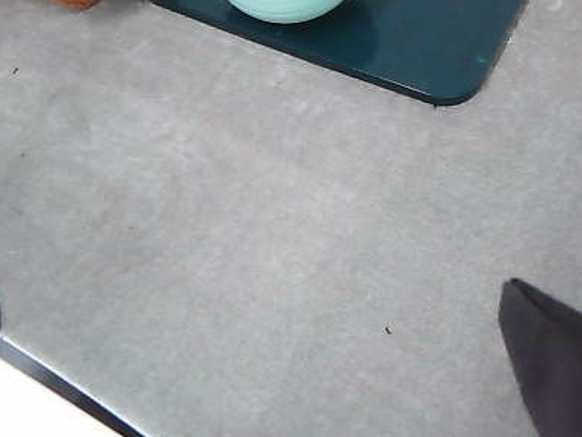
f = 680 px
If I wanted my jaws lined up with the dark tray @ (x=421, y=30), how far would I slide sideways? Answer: 4.6 inches to the right
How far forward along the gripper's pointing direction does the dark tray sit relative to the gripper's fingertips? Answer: ~14.1 inches
